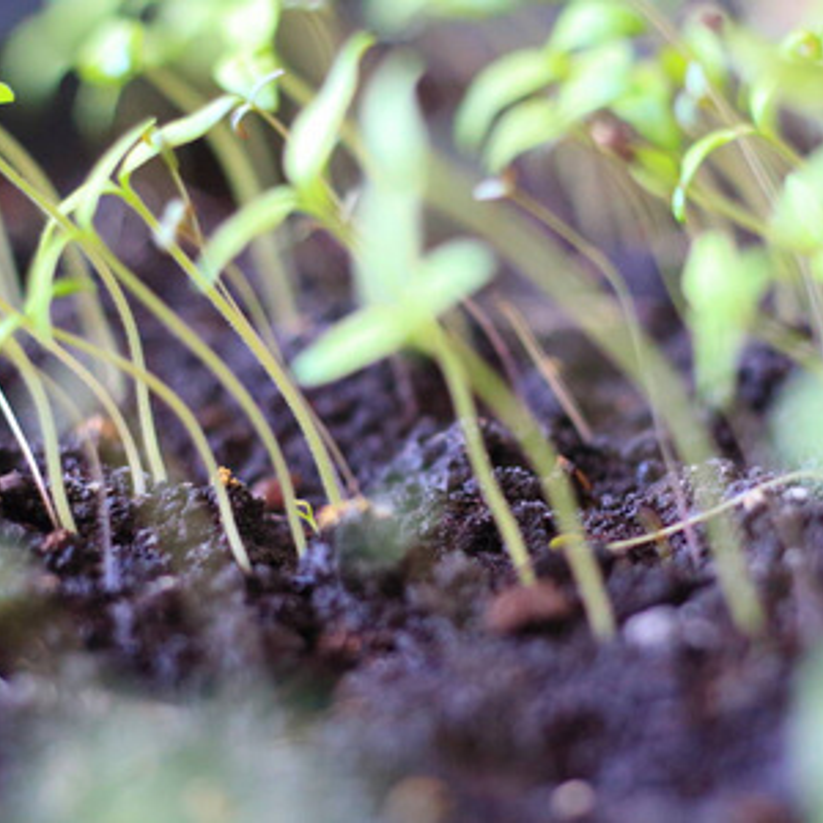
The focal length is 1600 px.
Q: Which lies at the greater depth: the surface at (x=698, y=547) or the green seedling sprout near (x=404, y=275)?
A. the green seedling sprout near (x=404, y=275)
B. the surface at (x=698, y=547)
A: B. the surface at (x=698, y=547)
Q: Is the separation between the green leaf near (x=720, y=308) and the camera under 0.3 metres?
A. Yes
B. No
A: A. Yes
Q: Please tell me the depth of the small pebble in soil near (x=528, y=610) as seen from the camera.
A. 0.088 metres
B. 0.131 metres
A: B. 0.131 metres
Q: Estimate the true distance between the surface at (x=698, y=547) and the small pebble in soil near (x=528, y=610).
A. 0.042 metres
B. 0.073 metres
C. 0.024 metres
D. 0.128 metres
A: C. 0.024 metres
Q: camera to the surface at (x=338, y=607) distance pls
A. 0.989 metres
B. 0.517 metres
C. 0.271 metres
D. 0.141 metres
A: D. 0.141 metres
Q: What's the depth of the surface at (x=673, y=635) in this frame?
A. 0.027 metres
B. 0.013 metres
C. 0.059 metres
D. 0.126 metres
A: D. 0.126 metres
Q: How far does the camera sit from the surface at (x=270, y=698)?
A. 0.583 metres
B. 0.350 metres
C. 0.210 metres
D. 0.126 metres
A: D. 0.126 metres
